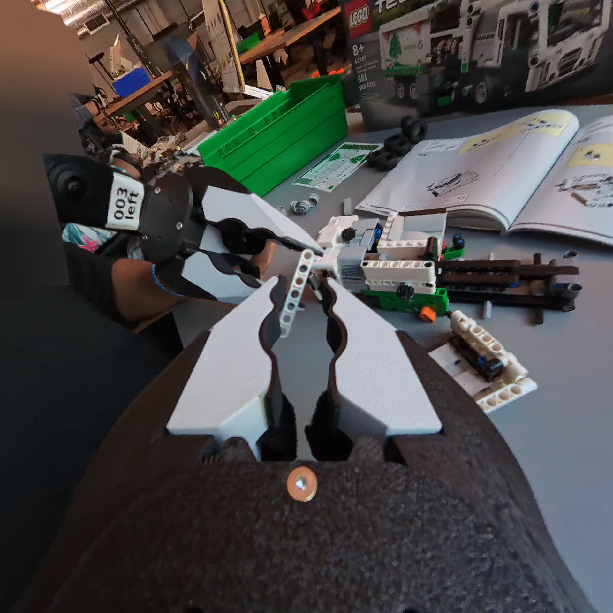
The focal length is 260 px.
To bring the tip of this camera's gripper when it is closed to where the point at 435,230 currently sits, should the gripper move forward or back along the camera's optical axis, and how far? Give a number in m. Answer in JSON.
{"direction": "forward", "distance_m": 0.062}

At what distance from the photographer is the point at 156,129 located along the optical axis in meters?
2.272

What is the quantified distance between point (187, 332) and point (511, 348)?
1.143 feet

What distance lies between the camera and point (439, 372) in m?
0.078

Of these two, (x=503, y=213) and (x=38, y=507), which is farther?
(x=503, y=213)

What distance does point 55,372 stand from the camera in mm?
204

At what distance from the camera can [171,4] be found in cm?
482.1

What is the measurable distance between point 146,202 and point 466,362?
0.281 m

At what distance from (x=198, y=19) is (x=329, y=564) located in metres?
6.041

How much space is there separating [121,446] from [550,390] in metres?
0.231

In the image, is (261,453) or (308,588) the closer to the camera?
(308,588)

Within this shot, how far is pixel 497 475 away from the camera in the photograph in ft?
0.178

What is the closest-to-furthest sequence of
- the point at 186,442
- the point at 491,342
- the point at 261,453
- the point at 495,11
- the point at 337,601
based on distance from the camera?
the point at 337,601 → the point at 186,442 → the point at 491,342 → the point at 261,453 → the point at 495,11

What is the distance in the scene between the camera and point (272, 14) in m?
4.815

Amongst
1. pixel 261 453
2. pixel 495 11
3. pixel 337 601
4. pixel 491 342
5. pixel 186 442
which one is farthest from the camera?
pixel 495 11

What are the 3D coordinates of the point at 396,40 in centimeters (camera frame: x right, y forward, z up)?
(13.6, 38.8, 40.2)

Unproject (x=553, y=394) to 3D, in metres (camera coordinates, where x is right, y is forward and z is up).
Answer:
(0.160, 0.166, -0.057)

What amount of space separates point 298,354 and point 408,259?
137mm

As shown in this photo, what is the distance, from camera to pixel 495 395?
158 millimetres

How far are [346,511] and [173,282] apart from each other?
200mm

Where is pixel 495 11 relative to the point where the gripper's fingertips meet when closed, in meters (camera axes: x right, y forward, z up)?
(0.233, 0.163, 0.346)

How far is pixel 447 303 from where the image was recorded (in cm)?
21.2

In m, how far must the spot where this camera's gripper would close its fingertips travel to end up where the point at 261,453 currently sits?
0.146

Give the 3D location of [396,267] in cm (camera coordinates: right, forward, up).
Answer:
(6.9, 19.9, 3.0)

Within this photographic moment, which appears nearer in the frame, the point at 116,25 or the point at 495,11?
the point at 495,11

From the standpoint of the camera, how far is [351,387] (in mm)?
74

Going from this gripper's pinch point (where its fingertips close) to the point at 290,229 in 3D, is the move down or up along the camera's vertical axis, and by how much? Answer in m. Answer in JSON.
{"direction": "up", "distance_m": 0.034}
